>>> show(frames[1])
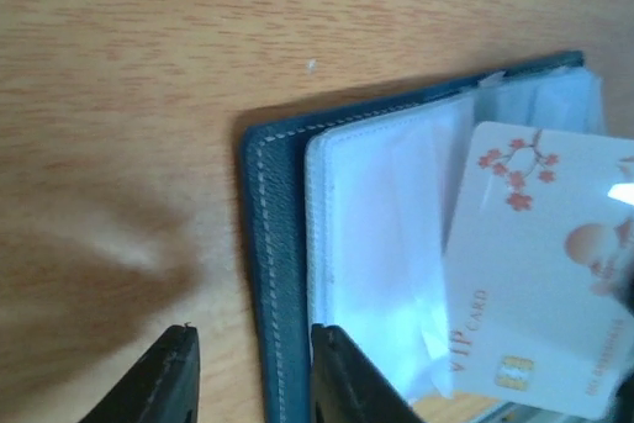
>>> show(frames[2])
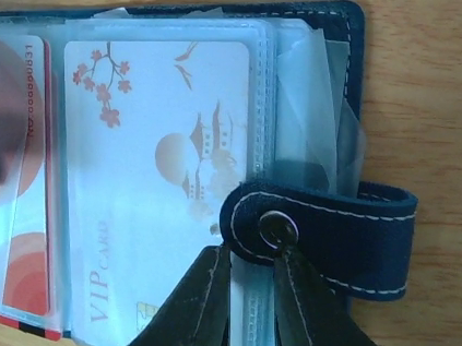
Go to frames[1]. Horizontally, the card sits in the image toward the right.
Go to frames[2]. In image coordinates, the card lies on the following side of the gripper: left.
